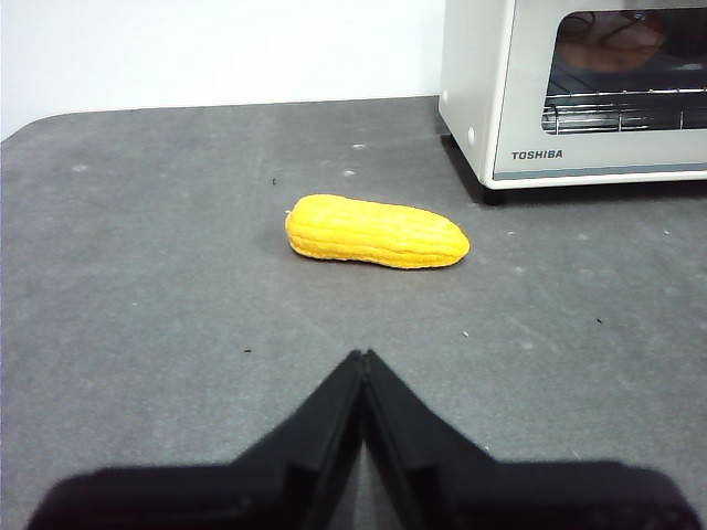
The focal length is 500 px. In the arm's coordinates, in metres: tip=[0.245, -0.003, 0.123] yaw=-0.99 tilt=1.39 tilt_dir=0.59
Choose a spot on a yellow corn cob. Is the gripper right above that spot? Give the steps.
Yellow corn cob: pixel (327, 226)
Going straight down, the gripper lands: below the picture
Error right in the picture ≈ -0.026 m
Error up in the picture ≈ 0.229 m
Picture right, in the arm's axes = (cos(yaw), sin(yaw)) = (cos(-0.99), sin(-0.99)) = (0.549, -0.836)
Picture up, in the arm's axes = (-sin(yaw), cos(yaw)) = (0.836, 0.549)
Move = error right × picture right + error up × picture up = -0.026 × (0.549, -0.836) + 0.229 × (0.836, 0.549) = (0.177, 0.147) m
Goal = tip + move = (0.245, -0.003) + (0.177, 0.147) = (0.422, 0.144) m
Distance to move = √(0.177² + 0.147²) = 0.230 m
Lined up (within 0.02 m)? 0.230 ≥ 0.02, so no
